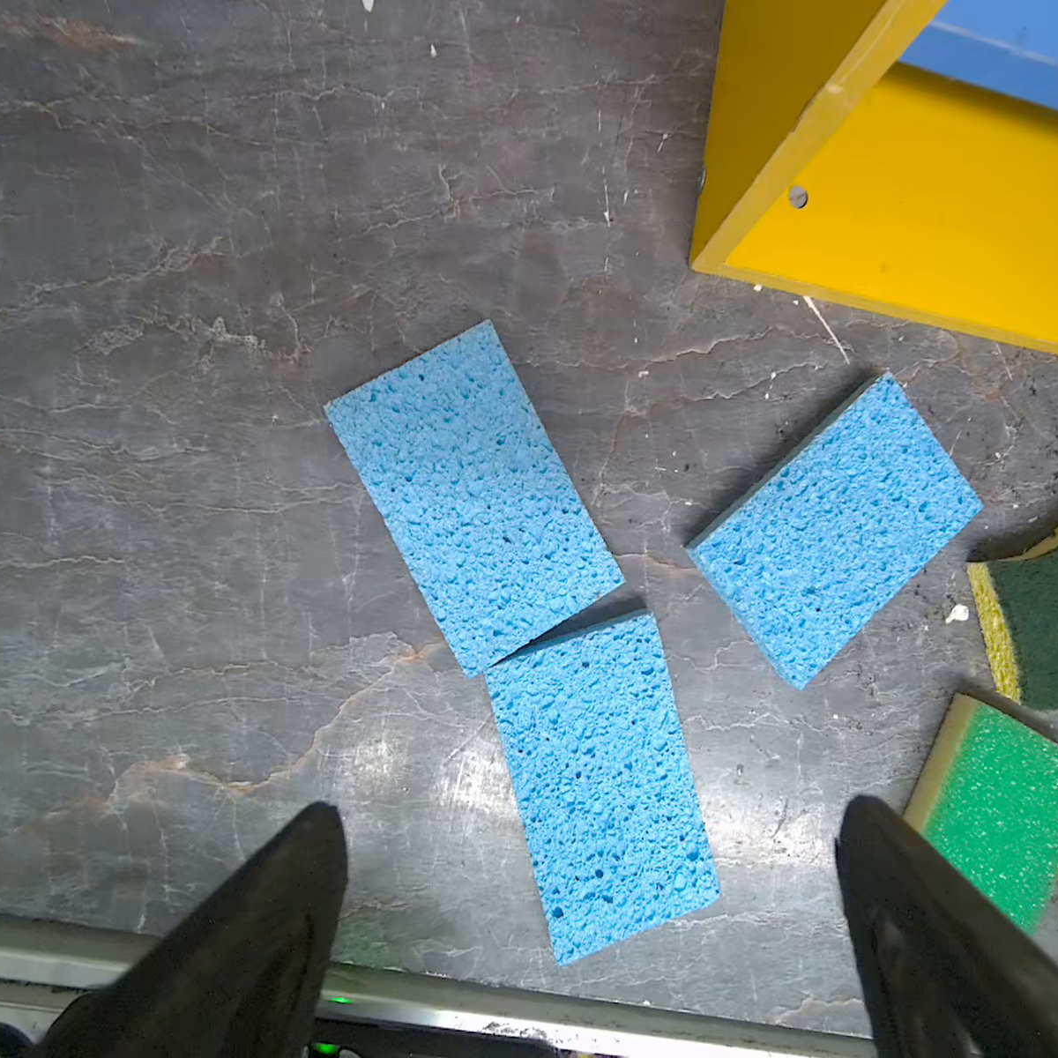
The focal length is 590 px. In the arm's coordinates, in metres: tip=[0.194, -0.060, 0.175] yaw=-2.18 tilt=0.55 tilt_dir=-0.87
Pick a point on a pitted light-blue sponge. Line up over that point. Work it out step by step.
Pitted light-blue sponge: at (581, 696)
Going straight down, the gripper lands at: (536, 660)
Error right in the picture ≈ 0.019 m
Error up in the picture ≈ -0.015 m
Picture right, in the arm's axes = (cos(yaw), sin(yaw)) = (cos(-2.18), sin(-2.18)) = (-0.572, -0.820)
Picture up, in the arm's axes = (-sin(yaw), cos(yaw)) = (0.820, -0.572)
Move = error right × picture right + error up × picture up = 0.019 × (-0.572, -0.820) + (-0.015) × (0.820, -0.572) = (-0.023, -0.007) m
Target = tip + move = (0.194, -0.060) + (-0.023, -0.007) = (0.171, -0.067) m
Length of the move = √((-0.023)² + (-0.007)²) = 0.024 m
Lined up already (within 0.02 m)? 0.024 ≥ 0.02, so no
